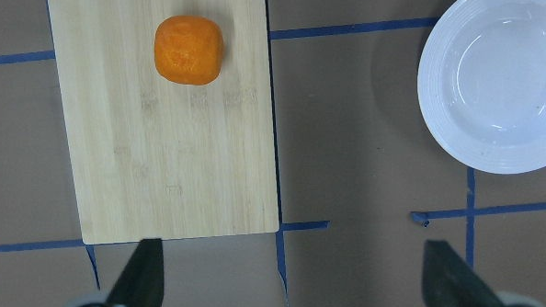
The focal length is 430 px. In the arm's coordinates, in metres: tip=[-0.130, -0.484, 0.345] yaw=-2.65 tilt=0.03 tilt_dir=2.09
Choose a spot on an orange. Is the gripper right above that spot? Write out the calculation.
Orange: at (187, 50)
Spot straight below the gripper: (266, 112)
Offset right in the image ≈ -0.078 m
Offset up in the image ≈ 0.076 m
Image right, in the arm's axes = (cos(yaw), sin(yaw)) = (cos(-2.65), sin(-2.65)) = (-0.882, -0.472)
Image up, in the arm's axes = (-sin(yaw), cos(yaw)) = (0.472, -0.882)
Move = offset right × image right + offset up × image up = -0.078 × (-0.882, -0.472) + 0.076 × (0.472, -0.882) = (0.105, -0.030) m
Target = tip + move = (-0.130, -0.484) + (0.105, -0.030) = (-0.025, -0.514) m
Length of the move = √(0.105² + (-0.030)²) = 0.109 m
Lined up (within 0.02 m)? 0.109 ≥ 0.02, so no
